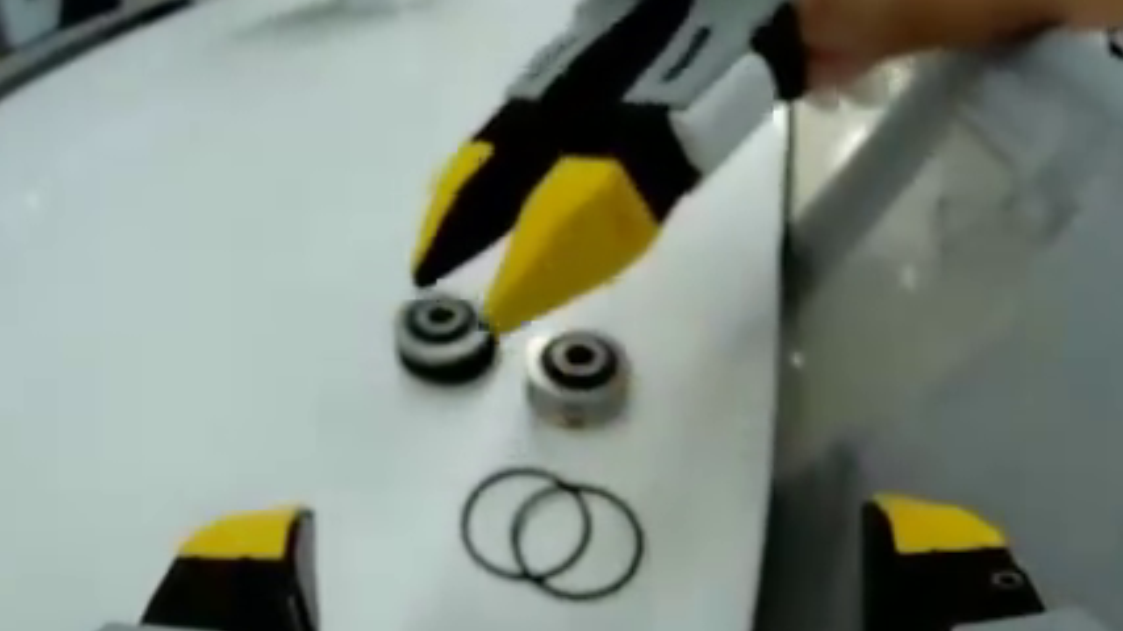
viewer distance to the small metal wheel at (443, 340) (centimeters): 21.7
the small metal wheel at (443, 340) grasp width (centimeters): 4.1
